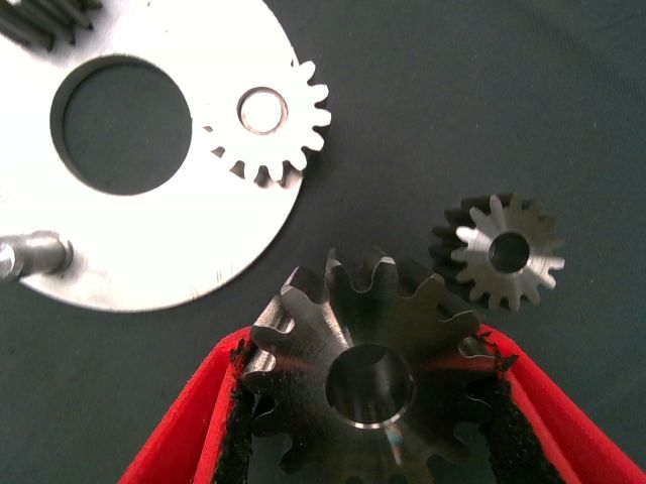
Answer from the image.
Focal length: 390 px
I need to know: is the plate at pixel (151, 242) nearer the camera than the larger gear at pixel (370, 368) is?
no

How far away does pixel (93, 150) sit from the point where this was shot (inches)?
I'd say 5.7 inches.

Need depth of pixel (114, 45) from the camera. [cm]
Estimated at 13.8 centimeters.

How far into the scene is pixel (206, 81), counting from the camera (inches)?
I'd estimate 5.5 inches.

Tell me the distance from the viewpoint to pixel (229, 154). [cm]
Depth: 13.1 centimeters.

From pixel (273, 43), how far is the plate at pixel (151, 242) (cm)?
approx 8.6 centimeters

